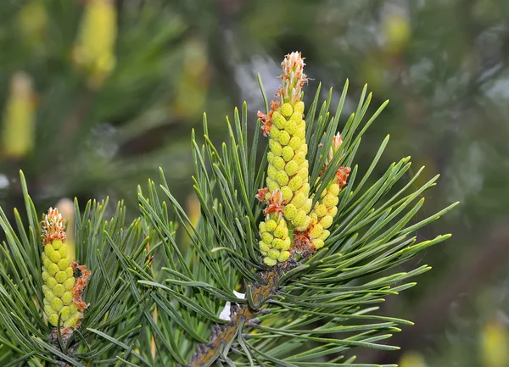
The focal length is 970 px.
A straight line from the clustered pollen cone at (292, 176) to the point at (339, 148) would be 18 mm long.
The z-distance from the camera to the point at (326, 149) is 260 mm.
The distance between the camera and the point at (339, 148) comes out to 258 mm.
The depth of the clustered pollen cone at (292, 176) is 249 mm.
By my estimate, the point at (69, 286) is 263 mm from the camera.
